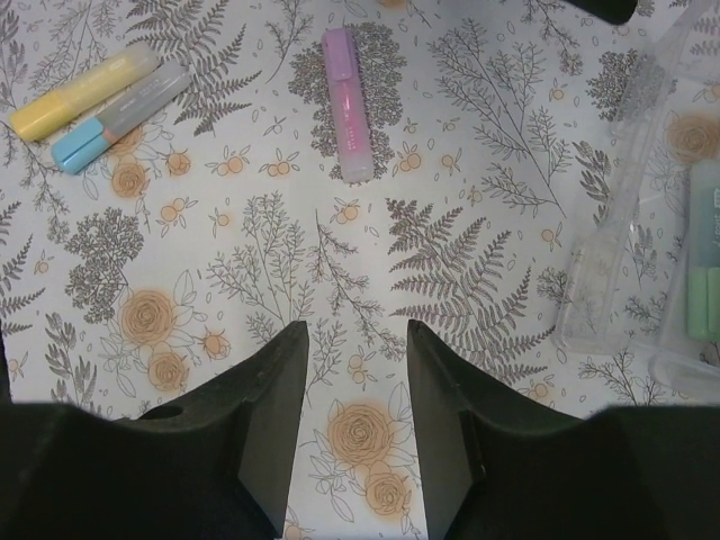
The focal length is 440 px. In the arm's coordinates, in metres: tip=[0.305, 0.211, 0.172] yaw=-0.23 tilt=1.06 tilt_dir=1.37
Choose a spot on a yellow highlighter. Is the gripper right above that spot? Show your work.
Yellow highlighter: pixel (61, 106)
Where the gripper would land: (367, 345)
Error right in the picture ≈ -0.230 m
Error up in the picture ≈ 0.173 m
Picture right, in the arm's axes = (cos(yaw), sin(yaw)) = (cos(-0.23), sin(-0.23)) = (0.974, -0.228)
Picture up, in the arm's axes = (-sin(yaw), cos(yaw)) = (0.228, 0.974)
Move = error right · picture right + error up · picture up = -0.230 · (0.974, -0.228) + 0.173 · (0.228, 0.974) = (-0.185, 0.221) m
Goal = tip + move = (0.305, 0.211) + (-0.185, 0.221) = (0.120, 0.432) m
Length of the move = √((-0.185)² + 0.221²) = 0.288 m
Lined up (within 0.02 m)? 0.288 ≥ 0.02, so no
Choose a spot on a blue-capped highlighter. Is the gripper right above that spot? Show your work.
Blue-capped highlighter: pixel (73, 152)
Where the gripper would land: (367, 345)
Error right in the picture ≈ -0.216 m
Error up in the picture ≈ 0.136 m
Picture right, in the arm's axes = (cos(yaw), sin(yaw)) = (cos(-0.23), sin(-0.23)) = (0.974, -0.228)
Picture up, in the arm's axes = (-sin(yaw), cos(yaw)) = (0.228, 0.974)
Move = error right · picture right + error up · picture up = -0.216 · (0.974, -0.228) + 0.136 · (0.228, 0.974) = (-0.179, 0.182) m
Goal = tip + move = (0.305, 0.211) + (-0.179, 0.182) = (0.126, 0.393) m
Length of the move = √((-0.179)² + 0.182²) = 0.255 m
Lined up (within 0.02 m)? 0.255 ≥ 0.02, so no
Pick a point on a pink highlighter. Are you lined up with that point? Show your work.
Pink highlighter: pixel (339, 45)
Where the gripper would land: (367, 345)
Error right in the picture ≈ -0.021 m
Error up in the picture ≈ 0.214 m
Picture right, in the arm's axes = (cos(yaw), sin(yaw)) = (cos(-0.23), sin(-0.23)) = (0.974, -0.228)
Picture up, in the arm's axes = (-sin(yaw), cos(yaw)) = (0.228, 0.974)
Move = error right · picture right + error up · picture up = -0.021 · (0.974, -0.228) + 0.214 · (0.228, 0.974) = (0.028, 0.213) m
Goal = tip + move = (0.305, 0.211) + (0.028, 0.213) = (0.333, 0.424) m
Length of the move = √(0.028² + 0.213²) = 0.215 m
Lined up (within 0.02 m)? 0.215 ≥ 0.02, so no
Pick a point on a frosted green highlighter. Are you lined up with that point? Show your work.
Frosted green highlighter: pixel (701, 275)
Where the gripper would land: (367, 345)
Error right in the picture ≈ 0.213 m
Error up in the picture ≈ 0.044 m
Picture right, in the arm's axes = (cos(yaw), sin(yaw)) = (cos(-0.23), sin(-0.23)) = (0.974, -0.228)
Picture up, in the arm's axes = (-sin(yaw), cos(yaw)) = (0.228, 0.974)
Move = error right · picture right + error up · picture up = 0.213 · (0.974, -0.228) + 0.044 · (0.228, 0.974) = (0.217, -0.006) m
Goal = tip + move = (0.305, 0.211) + (0.217, -0.006) = (0.522, 0.205) m
Length of the move = √(0.217² + (-0.006)²) = 0.217 m
Lined up (within 0.02 m)? 0.217 ≥ 0.02, so no
